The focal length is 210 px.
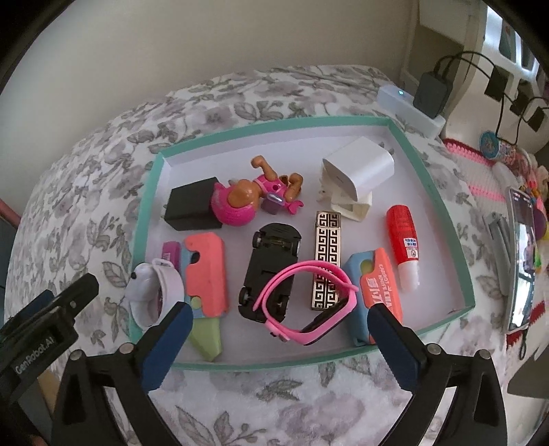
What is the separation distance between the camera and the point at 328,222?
16.7cm

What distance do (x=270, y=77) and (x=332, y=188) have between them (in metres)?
0.31

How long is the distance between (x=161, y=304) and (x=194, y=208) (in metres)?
0.09

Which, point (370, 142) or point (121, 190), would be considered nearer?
point (370, 142)

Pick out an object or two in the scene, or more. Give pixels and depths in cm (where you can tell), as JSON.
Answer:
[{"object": "white watch", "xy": [154, 292], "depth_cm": 15.7}, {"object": "black toy car", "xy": [271, 271]}, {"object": "teal-rimmed tray", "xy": [437, 234], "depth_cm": 16.5}]

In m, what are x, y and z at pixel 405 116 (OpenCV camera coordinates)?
(0.195, -0.192, 0.237)

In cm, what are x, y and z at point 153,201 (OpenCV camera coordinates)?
(-13.7, -4.4, 19.9)

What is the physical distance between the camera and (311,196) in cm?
19.7

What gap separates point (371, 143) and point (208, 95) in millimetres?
331

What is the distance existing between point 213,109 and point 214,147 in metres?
0.10

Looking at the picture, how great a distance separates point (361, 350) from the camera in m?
0.12

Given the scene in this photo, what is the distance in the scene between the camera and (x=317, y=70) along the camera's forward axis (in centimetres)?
32.2

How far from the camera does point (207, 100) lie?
30.3cm

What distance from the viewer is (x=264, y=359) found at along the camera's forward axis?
146 mm

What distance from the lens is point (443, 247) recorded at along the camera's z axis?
0.517 ft

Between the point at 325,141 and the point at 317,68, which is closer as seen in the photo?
the point at 325,141

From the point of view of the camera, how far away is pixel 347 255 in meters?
0.17

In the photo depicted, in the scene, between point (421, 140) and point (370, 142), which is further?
point (421, 140)
